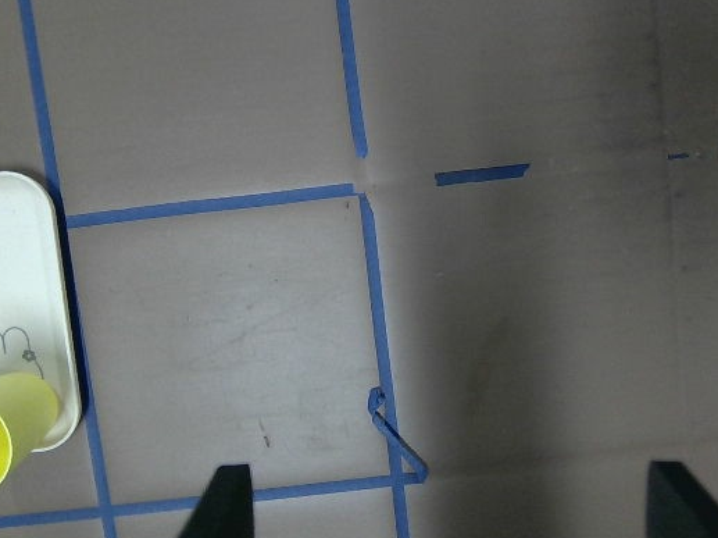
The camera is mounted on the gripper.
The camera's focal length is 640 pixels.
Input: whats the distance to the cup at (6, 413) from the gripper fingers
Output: 40.6 centimetres
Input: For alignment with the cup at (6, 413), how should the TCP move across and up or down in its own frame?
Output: left: 28.6 centimetres and down: 9.2 centimetres
